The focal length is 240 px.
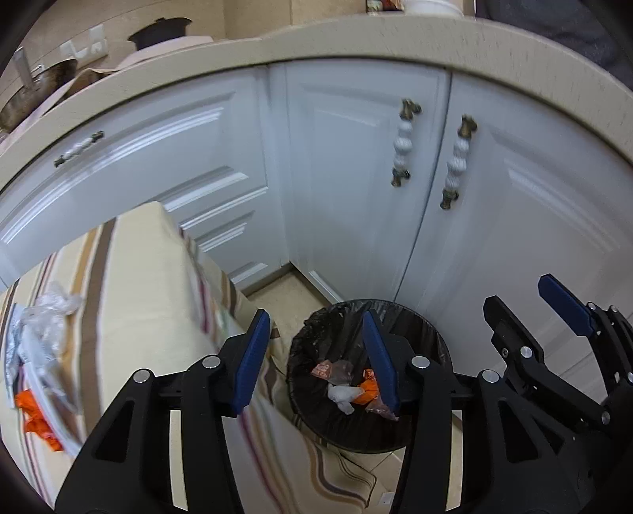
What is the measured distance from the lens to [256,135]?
502 millimetres

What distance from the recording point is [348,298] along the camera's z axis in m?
0.63

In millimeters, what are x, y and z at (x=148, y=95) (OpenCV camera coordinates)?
(-305, -290, 290)

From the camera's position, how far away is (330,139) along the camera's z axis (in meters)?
0.40

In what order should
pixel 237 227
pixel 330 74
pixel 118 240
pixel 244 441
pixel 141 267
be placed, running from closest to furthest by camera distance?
1. pixel 244 441
2. pixel 141 267
3. pixel 118 240
4. pixel 330 74
5. pixel 237 227

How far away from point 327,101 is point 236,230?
1.338 ft

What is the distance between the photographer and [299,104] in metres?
0.41

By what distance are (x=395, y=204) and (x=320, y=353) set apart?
283 millimetres

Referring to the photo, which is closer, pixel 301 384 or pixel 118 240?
pixel 118 240

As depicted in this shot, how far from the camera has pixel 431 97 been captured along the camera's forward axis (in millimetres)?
215

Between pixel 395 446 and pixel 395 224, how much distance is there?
1.120 feet

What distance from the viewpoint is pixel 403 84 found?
23.2cm

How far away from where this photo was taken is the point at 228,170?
1.686 ft

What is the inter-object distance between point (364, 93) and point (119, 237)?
379mm

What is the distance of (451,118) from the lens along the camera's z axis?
215 millimetres

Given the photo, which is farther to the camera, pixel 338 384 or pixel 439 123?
pixel 338 384

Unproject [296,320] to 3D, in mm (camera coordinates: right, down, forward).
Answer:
(-70, 216, 794)
